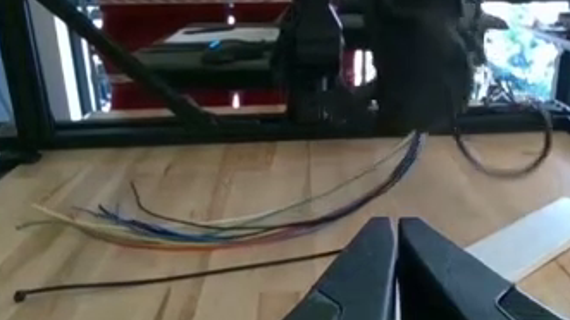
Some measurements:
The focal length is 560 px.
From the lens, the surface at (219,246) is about 0.491 m away.
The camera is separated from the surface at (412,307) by 0.086 m.
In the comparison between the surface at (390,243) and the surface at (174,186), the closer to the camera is the surface at (390,243).
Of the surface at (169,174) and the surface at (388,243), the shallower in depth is the surface at (388,243).
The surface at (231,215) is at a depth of 0.547 m.
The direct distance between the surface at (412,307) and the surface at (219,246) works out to 0.415 m.
